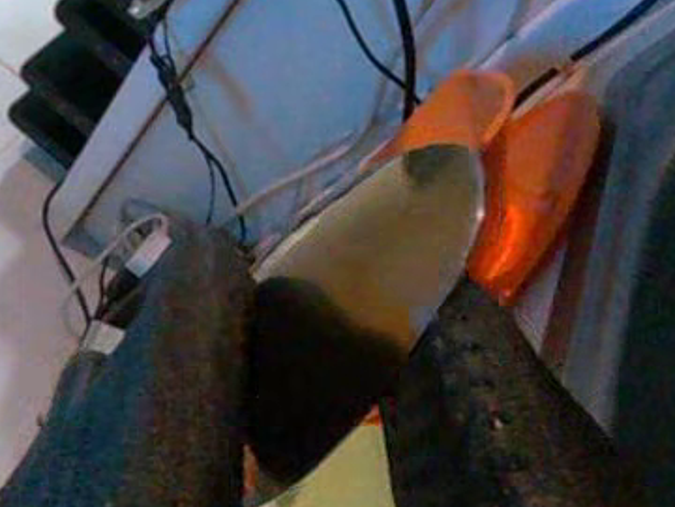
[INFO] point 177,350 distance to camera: 6.9 cm
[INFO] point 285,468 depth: 8.3 cm
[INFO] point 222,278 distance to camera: 8.0 cm
